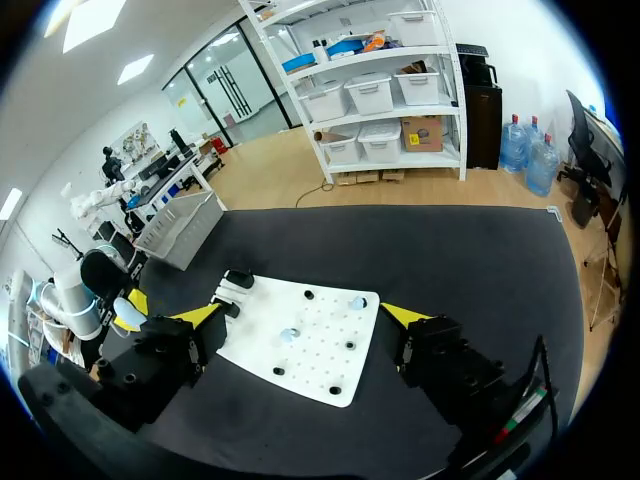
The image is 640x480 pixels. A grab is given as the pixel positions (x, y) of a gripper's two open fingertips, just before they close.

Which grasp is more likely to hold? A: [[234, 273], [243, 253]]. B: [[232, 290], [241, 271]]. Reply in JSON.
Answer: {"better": "B", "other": "misses"}

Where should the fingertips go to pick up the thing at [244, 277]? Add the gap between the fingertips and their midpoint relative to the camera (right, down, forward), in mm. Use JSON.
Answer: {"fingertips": [[235, 295], [250, 268]], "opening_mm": 58, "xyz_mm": [-116, 87, 364]}

